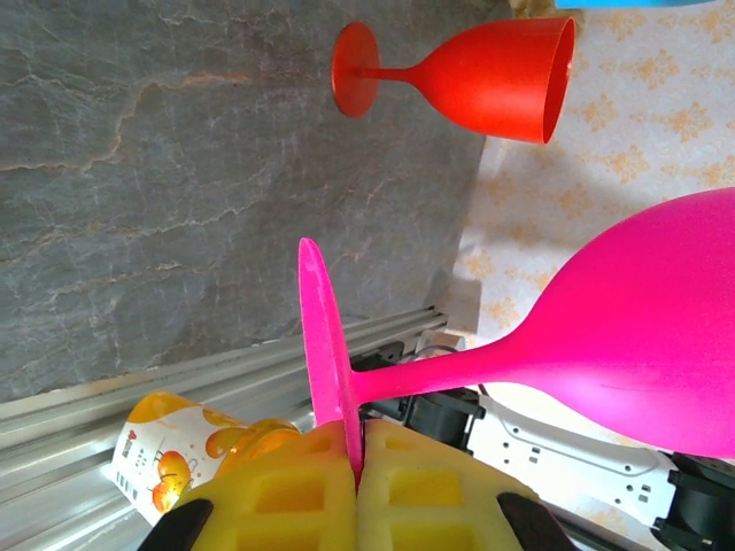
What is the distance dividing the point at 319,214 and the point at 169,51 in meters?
0.185

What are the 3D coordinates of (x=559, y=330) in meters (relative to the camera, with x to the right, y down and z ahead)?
(0.050, 0.013, 0.113)

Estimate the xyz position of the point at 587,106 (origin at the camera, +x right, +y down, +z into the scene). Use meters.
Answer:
(0.367, -0.278, 0.730)

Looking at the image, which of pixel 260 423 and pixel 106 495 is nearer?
pixel 260 423

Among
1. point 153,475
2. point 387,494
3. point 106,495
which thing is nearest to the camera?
point 387,494

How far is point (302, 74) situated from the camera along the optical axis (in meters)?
0.331

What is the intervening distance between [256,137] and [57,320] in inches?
6.51

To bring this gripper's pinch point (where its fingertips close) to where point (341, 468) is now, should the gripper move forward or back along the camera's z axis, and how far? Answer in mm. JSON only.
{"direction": "back", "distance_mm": 23}

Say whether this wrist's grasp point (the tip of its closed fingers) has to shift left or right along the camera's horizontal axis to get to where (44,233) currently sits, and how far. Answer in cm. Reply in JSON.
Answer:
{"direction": "left", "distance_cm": 15.0}

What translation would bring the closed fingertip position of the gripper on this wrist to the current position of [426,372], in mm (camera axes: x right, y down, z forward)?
(16, -9, 27)

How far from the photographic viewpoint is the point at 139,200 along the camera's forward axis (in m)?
0.247

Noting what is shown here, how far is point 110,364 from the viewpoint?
0.259 m

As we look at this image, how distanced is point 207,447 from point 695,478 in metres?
0.436

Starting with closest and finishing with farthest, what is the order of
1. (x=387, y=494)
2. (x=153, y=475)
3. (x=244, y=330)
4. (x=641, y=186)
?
(x=387, y=494) → (x=153, y=475) → (x=244, y=330) → (x=641, y=186)

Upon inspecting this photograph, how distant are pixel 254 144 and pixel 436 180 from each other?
35.7 centimetres

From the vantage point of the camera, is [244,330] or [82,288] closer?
[82,288]

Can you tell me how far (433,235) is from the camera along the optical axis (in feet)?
2.192

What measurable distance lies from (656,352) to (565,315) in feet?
0.070

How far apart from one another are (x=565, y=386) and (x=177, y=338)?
253 mm

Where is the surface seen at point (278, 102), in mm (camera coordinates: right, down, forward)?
(-59, -123, 318)

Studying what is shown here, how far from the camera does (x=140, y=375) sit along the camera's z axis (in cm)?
28.0

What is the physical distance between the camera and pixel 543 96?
0.284m

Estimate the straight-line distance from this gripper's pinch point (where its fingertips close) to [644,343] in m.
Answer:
0.066

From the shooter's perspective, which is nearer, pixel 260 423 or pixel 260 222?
pixel 260 423

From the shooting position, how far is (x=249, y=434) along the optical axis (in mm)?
242

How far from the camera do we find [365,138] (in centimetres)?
42.9

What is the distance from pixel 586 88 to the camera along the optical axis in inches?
28.72
